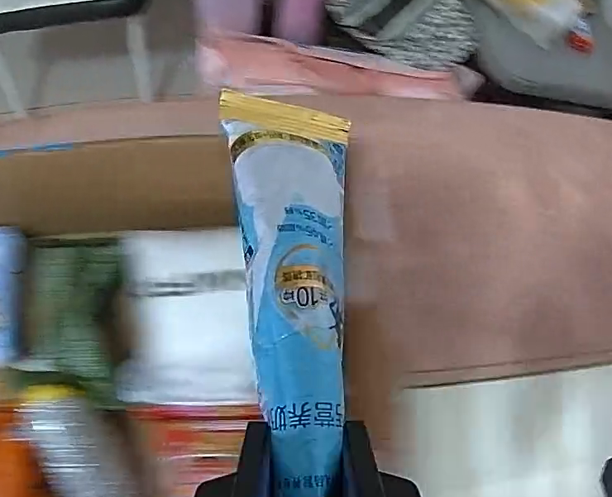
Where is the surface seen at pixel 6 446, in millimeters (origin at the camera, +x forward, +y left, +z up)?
(261, 190, -120)

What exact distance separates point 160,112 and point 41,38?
1.26m

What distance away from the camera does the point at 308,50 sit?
37.23 inches

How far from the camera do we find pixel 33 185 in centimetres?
29.0

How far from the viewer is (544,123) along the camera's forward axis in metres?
0.46

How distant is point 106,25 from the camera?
1351 millimetres

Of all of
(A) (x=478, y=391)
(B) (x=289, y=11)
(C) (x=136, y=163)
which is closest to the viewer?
(C) (x=136, y=163)

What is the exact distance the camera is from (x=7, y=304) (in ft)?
1.00

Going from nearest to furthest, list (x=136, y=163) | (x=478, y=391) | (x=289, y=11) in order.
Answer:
(x=136, y=163)
(x=478, y=391)
(x=289, y=11)

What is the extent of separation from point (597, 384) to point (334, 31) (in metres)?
0.83

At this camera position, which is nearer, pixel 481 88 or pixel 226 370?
pixel 226 370

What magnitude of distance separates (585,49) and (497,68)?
25.0 cm

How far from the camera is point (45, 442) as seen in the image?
10.07 inches

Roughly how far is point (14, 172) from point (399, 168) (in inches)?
11.61

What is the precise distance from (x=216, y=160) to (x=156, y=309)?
0.314 ft

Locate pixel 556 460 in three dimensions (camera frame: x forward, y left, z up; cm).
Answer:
(35.0, -20.5, -16.7)

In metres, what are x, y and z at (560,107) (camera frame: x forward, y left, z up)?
(0.971, -0.545, 0.315)

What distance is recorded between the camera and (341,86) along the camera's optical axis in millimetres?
932

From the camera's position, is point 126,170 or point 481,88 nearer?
point 126,170

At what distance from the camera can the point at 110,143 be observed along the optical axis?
270 millimetres

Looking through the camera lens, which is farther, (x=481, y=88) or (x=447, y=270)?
(x=481, y=88)

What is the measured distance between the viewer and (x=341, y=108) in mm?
431

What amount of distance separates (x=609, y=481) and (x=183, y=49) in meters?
1.44
